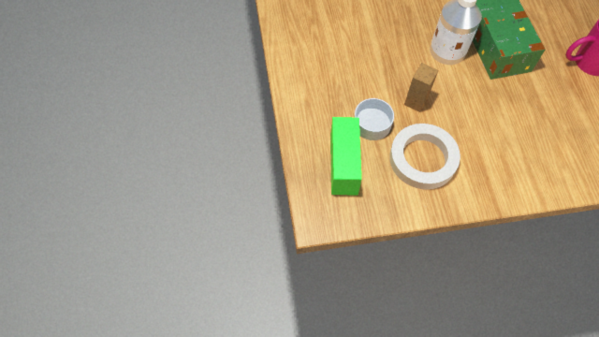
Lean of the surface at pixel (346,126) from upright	90 deg
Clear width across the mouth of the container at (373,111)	6.5 centimetres
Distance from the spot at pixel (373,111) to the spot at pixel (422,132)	9.8 centimetres
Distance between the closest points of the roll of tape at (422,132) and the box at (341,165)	5.7 centimetres
